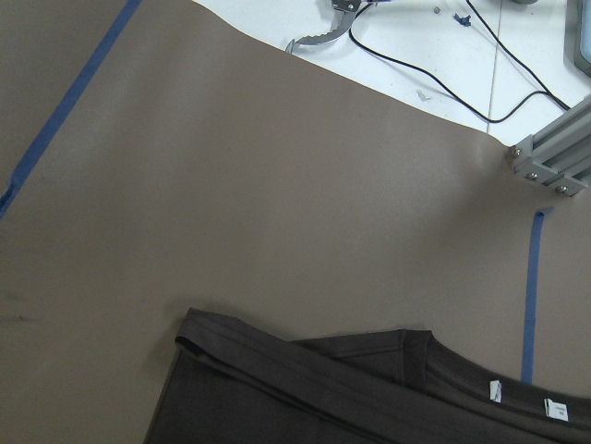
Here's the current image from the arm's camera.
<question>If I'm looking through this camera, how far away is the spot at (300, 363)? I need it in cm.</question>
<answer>28.7 centimetres</answer>
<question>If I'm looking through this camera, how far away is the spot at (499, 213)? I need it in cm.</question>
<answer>38.1 centimetres</answer>
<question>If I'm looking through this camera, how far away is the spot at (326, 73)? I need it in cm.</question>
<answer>38.9 centimetres</answer>
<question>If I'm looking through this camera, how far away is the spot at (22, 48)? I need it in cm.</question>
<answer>32.3 centimetres</answer>
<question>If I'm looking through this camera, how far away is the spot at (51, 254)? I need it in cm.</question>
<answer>27.7 centimetres</answer>
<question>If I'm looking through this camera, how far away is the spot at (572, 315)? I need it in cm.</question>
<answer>36.2 centimetres</answer>
